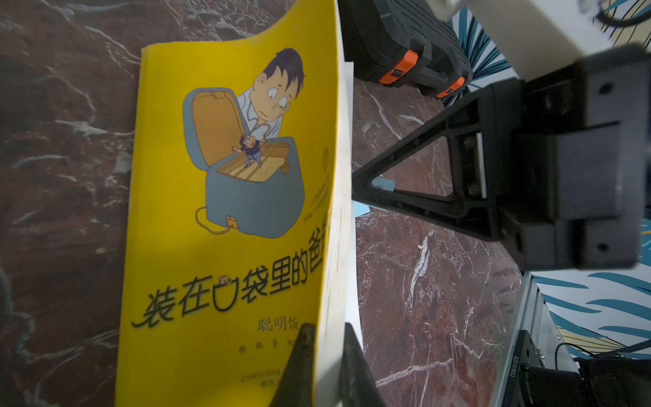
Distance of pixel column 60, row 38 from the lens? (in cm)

Close to 13.4 centimetres.

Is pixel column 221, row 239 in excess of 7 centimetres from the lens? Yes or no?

yes

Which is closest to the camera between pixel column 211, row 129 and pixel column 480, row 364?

Going with pixel column 211, row 129.

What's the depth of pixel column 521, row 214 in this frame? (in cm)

9.1 centimetres.

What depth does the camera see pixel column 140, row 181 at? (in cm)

I'd estimate 13.4 centimetres.

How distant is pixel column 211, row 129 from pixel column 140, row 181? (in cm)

They're about 5.0 centimetres apart.

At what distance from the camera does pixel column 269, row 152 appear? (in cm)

About 13.4 centimetres.

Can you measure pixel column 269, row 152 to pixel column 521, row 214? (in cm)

Roughly 12.3 centimetres.

